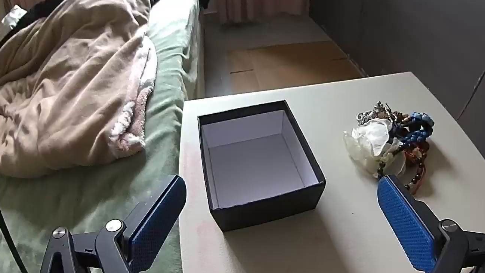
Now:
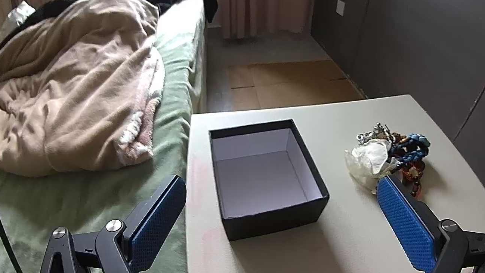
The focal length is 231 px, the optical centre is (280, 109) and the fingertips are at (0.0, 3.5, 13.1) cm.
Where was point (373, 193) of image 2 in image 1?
[374, 177]
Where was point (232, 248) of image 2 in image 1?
[226, 239]
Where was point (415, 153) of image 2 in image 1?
[418, 133]
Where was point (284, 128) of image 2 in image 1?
[277, 110]
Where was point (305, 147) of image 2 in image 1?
[299, 129]
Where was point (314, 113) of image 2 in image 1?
[311, 93]
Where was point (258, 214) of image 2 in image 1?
[252, 203]
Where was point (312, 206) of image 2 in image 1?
[309, 193]
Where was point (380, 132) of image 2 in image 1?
[381, 111]
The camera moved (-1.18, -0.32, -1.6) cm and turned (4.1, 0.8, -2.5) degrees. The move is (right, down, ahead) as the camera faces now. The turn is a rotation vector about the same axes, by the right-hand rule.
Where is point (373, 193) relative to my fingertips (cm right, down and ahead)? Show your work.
Match in image 1: (374, 177)
Lens distortion: too large to triangulate
Depth ≈ 26.3 cm
Right of the camera ≈ 11.8 cm
Down from the camera ≈ 10.7 cm
Offset = (right, down, depth) - fingertips = (11.8, 10.7, 26.3) - (0.0, 3.5, 13.1) = (11.8, 7.2, 13.2) cm
Is that point where the fingertips would close? no
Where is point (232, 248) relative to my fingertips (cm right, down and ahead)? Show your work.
Match in image 1: (226, 239)
Lens distortion: noticeable, but triangulation still works here
With the camera's turn undone = (226, 239) rotated by (-4.1, -0.8, 2.5) degrees = (214, 260)
Disparity in x = 214 - 232 = -18 px
Pixels from centre = 214 - 280 = -66 px
Depth = (focal length × move right - pixels from centre × move ahead) / disparity = (231 × (-1.18) - (-66) × (-1.6)) / (-18) = (-272.58 - 105.6) / (-18) = -378.18 / (-18) = 21.0 cm
Right of the camera ≈ -5.1 cm
Down from the camera ≈ 14.7 cm
Offset = (right, down, depth) - fingertips = (-5.1, 14.7, 21.0) - (0.0, 3.5, 13.1) = (-5.1, 11.2, 7.9) cm
Is that point where the fingertips would close? no
